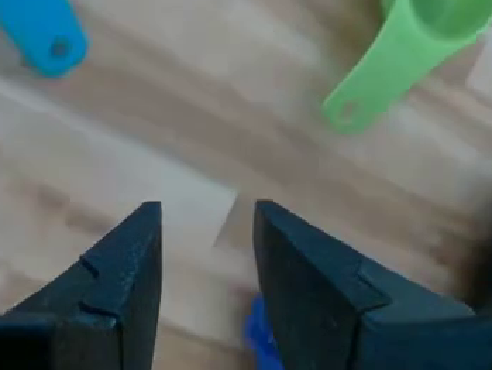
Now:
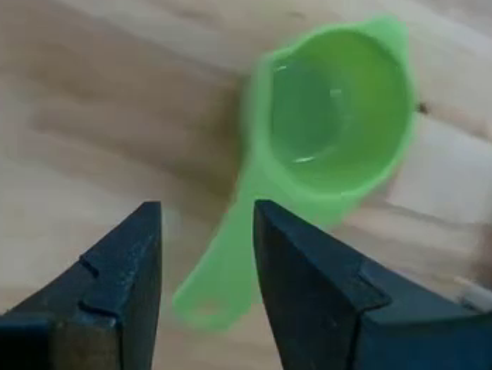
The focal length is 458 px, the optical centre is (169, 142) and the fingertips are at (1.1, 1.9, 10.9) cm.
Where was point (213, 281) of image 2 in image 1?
[357, 88]
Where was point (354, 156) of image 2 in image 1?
[455, 25]
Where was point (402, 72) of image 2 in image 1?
out of view
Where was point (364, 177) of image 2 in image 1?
[461, 35]
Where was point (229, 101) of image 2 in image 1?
out of view
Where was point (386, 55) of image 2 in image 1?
out of view
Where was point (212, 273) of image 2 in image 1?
[354, 85]
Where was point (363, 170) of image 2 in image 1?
[462, 34]
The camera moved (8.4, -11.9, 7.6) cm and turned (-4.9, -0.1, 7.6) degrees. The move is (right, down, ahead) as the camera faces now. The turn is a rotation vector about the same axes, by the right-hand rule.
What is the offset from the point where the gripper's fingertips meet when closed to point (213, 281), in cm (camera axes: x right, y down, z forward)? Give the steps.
Match in image 1: (357, 88)
Lens distortion: small
Corrected for the turn = (357, 88) rotated by (4.9, 0.1, -7.6) degrees = (349, 23)
Disparity in y = 23 - 281 = -258 px
Pixels from centre = 23 - 142 = -119 px
Depth = (focal length * move down - pixels from centre * move ahead) / disparity = (458 * (-11.9) - (-119) * 7.6) / (-258) = (-5450.2 - (-904.4)) / (-258) = -4545.8 / (-258) = 17.6 cm
Right of the camera = (x - centre x) * depth / focal length = (213 - 169) * 17.6 / 458 = 1.7 cm
Down from the camera = (y - centre y) * depth / focal length = (281 - 142) * 17.6 / 458 = 5.3 cm
Offset = (right, down, depth) - fingertips = (1.7, 5.3, 17.6) - (1.1, 1.9, 10.9) = (0.6, 3.4, 6.7) cm
Between the fingers? no
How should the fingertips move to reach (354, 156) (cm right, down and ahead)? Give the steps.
Match in image 1: (455, 25)
Lens distortion: small
Corrected for the turn = (455, 25) rotated by (4.9, 0.1, -7.6) degrees = (443, -56)
Disparity in y = -56 - 156 = -212 px
Pixels from centre = -56 - 142 = -198 px
Depth = (focal length * move down - pixels from centre * move ahead) / disparity = (458 * (-11.9) - (-198) * 7.6) / (-212) = (-5450.2 - (-1504.8)) / (-212) = -3945.4 / (-212) = 18.6 cm
Right of the camera = (x - centre x) * depth / focal length = (354 - 169) * 18.6 / 458 = 7.5 cm
Down from the camera = (y - centre y) * depth / focal length = (156 - 142) * 18.6 / 458 = 0.6 cm
Offset = (right, down, depth) - fingertips = (7.5, 0.6, 18.6) - (1.1, 1.9, 10.9) = (6.4, -1.3, 7.7) cm
Between the fingers? no
